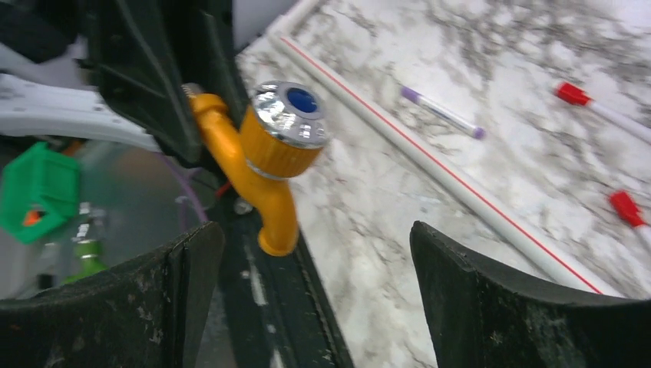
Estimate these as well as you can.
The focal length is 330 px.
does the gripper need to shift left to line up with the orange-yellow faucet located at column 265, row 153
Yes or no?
Yes.
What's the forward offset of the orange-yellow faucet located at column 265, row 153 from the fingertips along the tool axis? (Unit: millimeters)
20 mm.
